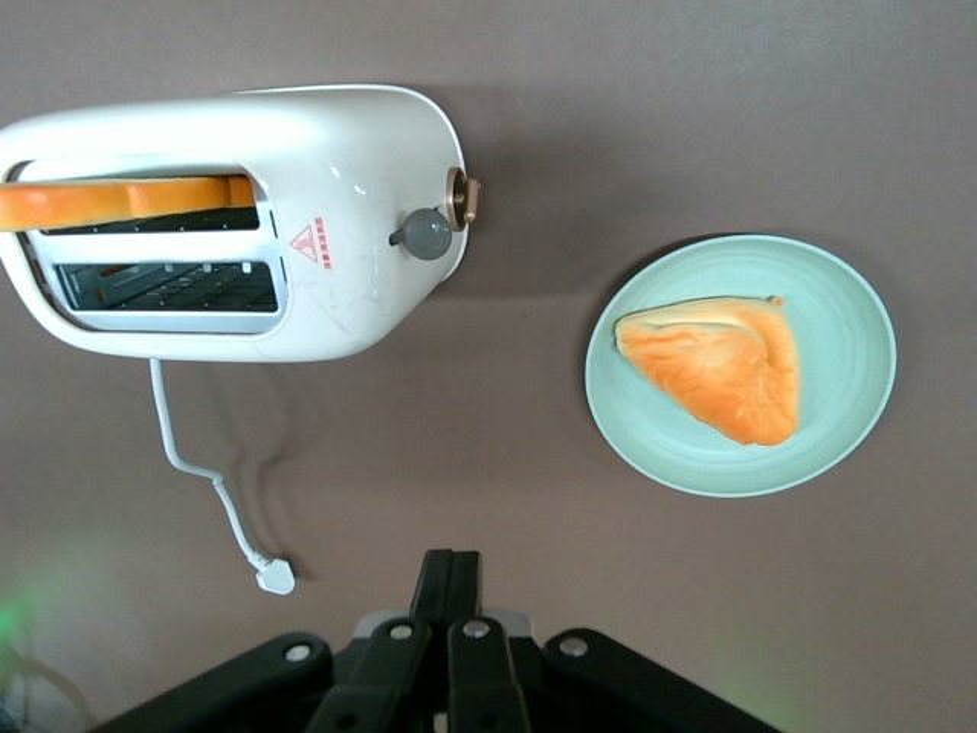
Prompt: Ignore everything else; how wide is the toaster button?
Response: Roughly 2.4 centimeters

